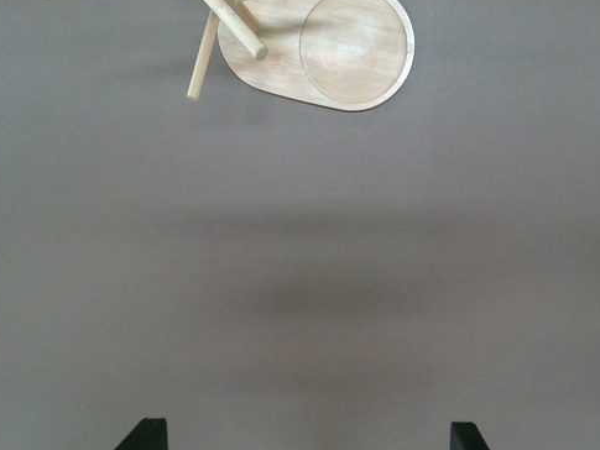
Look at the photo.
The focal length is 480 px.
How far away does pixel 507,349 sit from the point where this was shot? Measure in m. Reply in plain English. Pixel 507,349 is at a depth of 0.605 m.
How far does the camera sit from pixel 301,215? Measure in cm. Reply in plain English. The range from the camera to pixel 301,215 is 59.0 cm.
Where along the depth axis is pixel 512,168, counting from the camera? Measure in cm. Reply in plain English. Pixel 512,168 appears at a camera distance of 55.6 cm.
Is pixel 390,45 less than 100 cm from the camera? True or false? True.
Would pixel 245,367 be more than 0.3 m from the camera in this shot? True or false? True.
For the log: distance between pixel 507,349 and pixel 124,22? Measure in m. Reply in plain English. Pixel 124,22 lies at a distance from pixel 507,349 of about 0.610 m.
